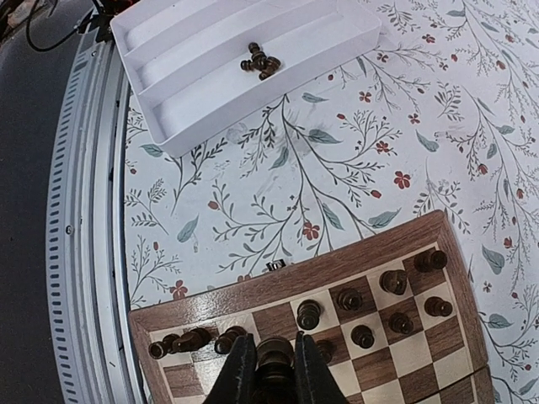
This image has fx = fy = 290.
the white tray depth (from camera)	32 cm
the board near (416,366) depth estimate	18 cm
